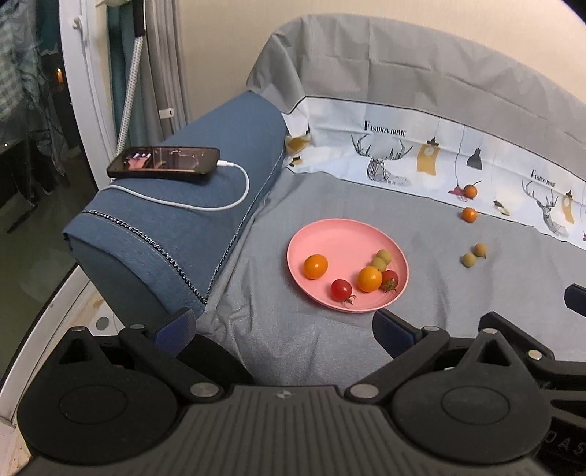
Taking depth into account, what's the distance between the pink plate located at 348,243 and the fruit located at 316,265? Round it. approx. 10 cm
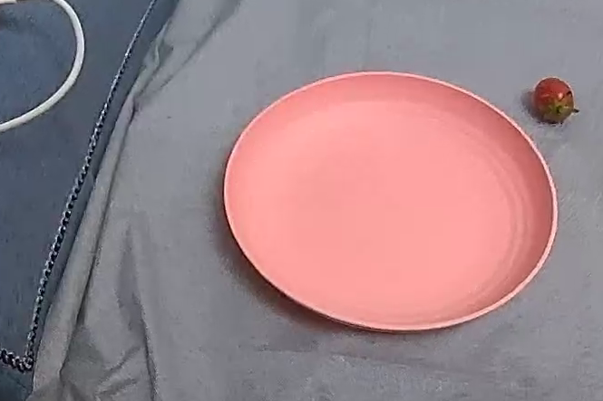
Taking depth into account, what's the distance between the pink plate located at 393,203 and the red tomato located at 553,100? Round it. approx. 15 cm
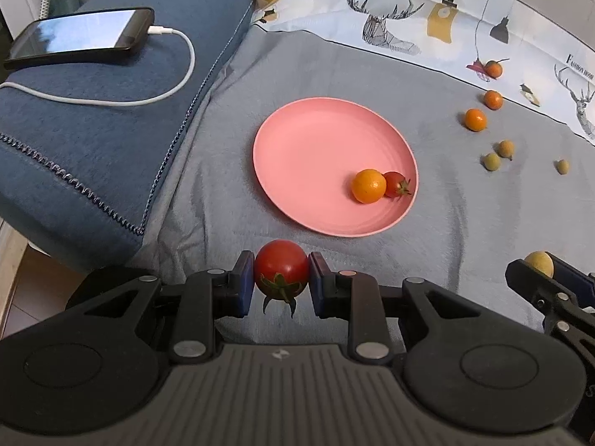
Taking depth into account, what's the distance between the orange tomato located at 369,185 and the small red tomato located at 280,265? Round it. approx. 22 cm
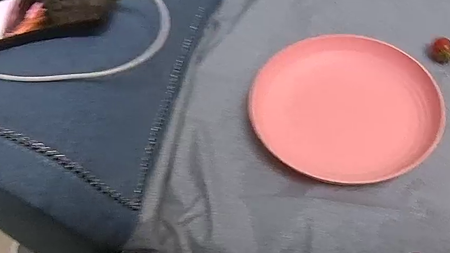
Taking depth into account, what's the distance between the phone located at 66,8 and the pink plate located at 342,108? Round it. approx. 29 cm
